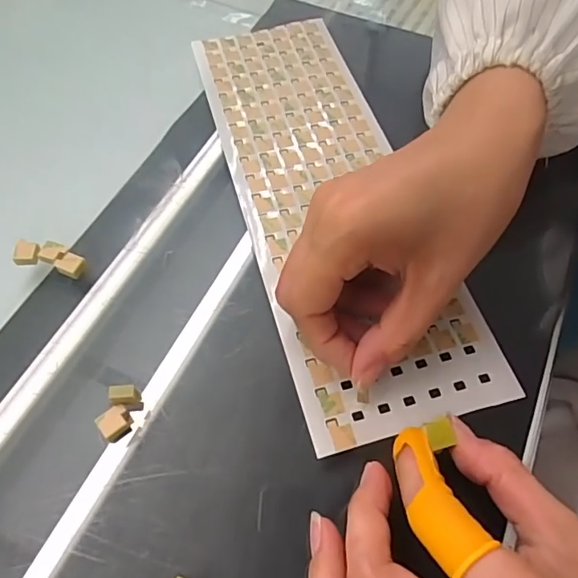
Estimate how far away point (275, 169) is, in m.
0.283
